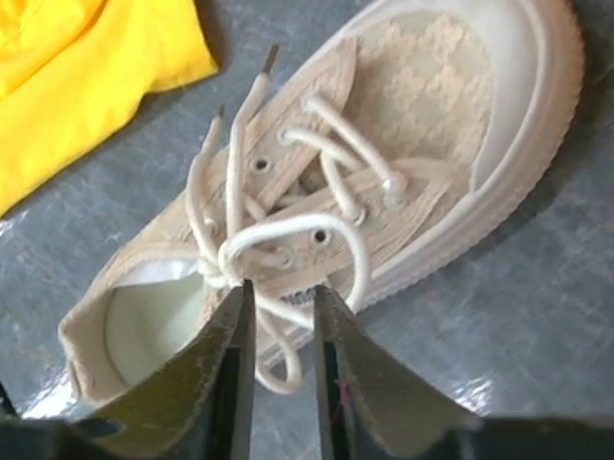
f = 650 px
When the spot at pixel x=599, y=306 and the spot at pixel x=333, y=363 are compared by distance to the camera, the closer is the spot at pixel x=333, y=363.
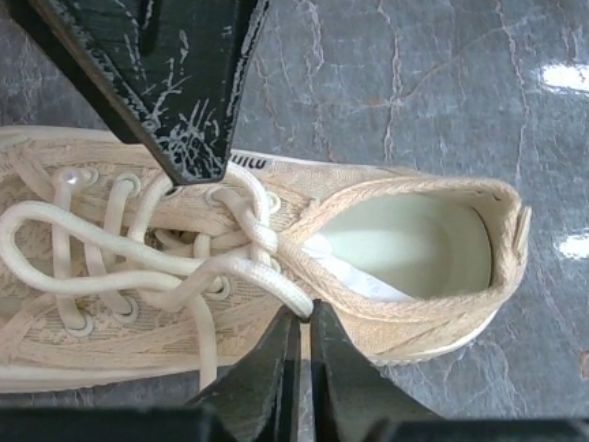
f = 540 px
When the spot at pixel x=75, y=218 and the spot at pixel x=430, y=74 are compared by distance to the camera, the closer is the spot at pixel x=75, y=218.
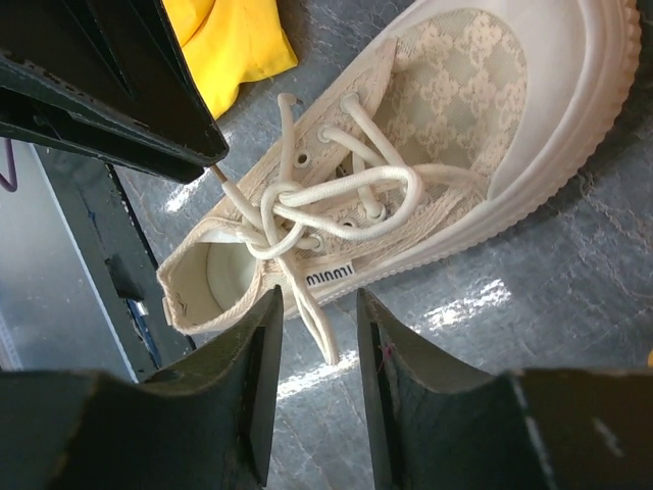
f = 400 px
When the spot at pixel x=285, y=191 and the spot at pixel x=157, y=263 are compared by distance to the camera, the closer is the spot at pixel x=285, y=191.
